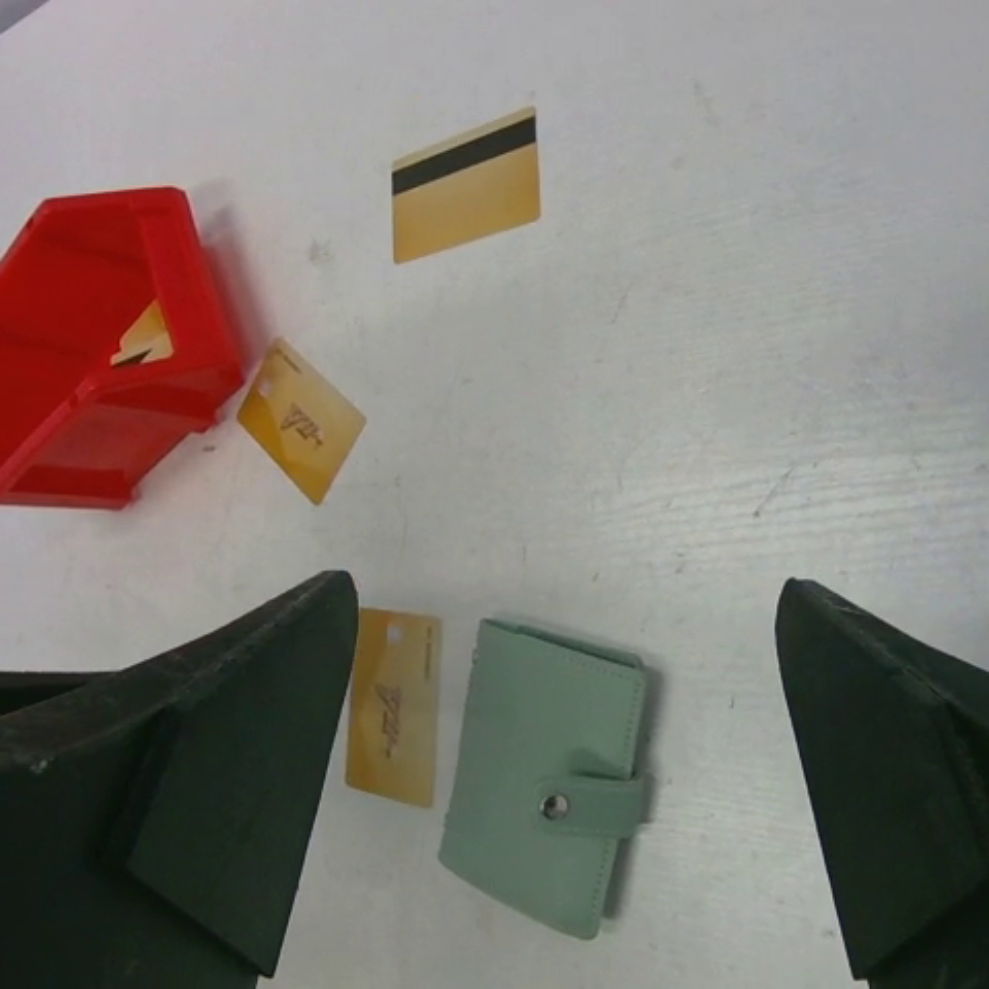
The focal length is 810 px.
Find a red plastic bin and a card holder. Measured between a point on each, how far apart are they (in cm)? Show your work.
Red plastic bin: at (23, 402), depth ≈ 48.3 cm
Card holder: at (551, 788), depth ≈ 29.9 cm
Gap across the image ≈ 36.3 cm
Depth gap = 48.3 - 29.9 = 18.4 cm
Total distance = √(gap across the image² + depth gap²) = √(36.3² + 18.4²) = 40.7 cm
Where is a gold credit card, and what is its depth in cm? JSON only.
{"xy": [464, 190], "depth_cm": 37.4}
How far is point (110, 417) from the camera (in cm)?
40.7
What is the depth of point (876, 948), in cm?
10.1
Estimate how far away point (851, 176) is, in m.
0.284
